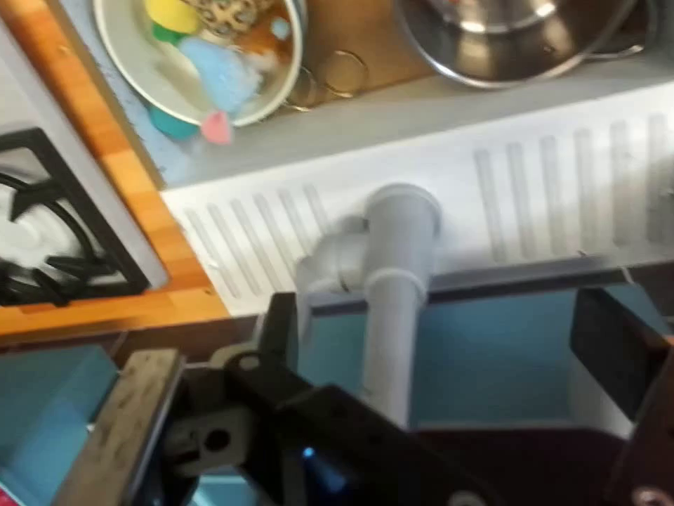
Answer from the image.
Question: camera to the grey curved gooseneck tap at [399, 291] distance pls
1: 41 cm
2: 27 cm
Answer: 2

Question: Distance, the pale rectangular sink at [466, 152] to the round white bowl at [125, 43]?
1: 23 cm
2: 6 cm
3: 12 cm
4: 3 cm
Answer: 1

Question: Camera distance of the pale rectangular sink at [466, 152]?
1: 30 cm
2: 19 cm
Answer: 1

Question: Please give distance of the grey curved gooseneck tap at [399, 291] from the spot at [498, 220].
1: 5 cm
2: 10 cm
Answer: 2

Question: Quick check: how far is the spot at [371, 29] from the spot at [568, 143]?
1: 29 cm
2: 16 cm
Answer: 2

